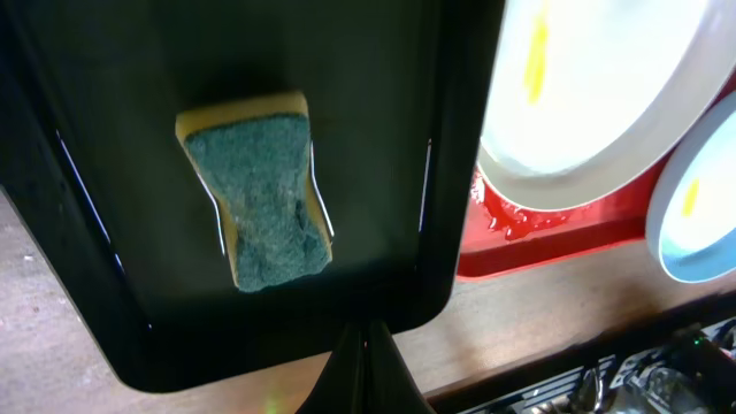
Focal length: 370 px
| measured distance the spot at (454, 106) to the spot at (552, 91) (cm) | 7.5 |
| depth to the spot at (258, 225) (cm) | 17.7 |
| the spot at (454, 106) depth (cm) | 18.7 |
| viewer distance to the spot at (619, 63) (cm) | 22.4 |
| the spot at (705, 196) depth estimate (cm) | 31.2 |
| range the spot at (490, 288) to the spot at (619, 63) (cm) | 18.7 |
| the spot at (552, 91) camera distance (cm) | 21.9 |
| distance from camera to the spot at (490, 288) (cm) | 31.6 |
